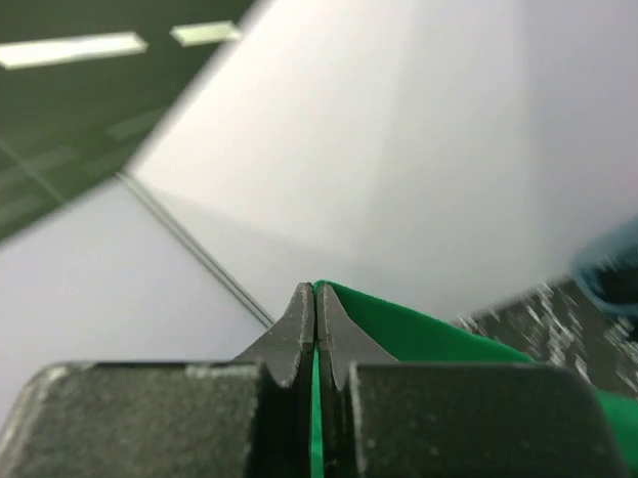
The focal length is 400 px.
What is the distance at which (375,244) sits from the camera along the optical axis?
106.3cm

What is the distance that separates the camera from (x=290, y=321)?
0.107 metres

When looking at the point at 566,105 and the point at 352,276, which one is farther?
the point at 352,276

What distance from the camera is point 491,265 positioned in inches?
39.89

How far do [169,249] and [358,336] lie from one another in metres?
1.190

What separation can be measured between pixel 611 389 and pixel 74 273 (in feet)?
3.739

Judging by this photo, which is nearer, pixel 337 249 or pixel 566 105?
pixel 566 105

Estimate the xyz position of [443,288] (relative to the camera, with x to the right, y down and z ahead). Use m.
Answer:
(0.340, 0.134, 1.089)

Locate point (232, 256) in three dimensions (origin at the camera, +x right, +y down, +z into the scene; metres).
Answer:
(-0.261, 0.053, 1.221)

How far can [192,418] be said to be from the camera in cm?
3.2

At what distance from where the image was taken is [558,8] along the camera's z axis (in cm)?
69.2

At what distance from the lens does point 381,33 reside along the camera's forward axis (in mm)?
783

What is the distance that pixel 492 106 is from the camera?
2.646 ft

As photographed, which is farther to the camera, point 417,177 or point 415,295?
point 415,295

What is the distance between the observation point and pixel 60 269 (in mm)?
962

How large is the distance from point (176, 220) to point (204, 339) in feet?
1.191

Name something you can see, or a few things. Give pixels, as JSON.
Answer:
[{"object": "green cloth", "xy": [439, 340]}]

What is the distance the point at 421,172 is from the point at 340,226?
0.842 feet
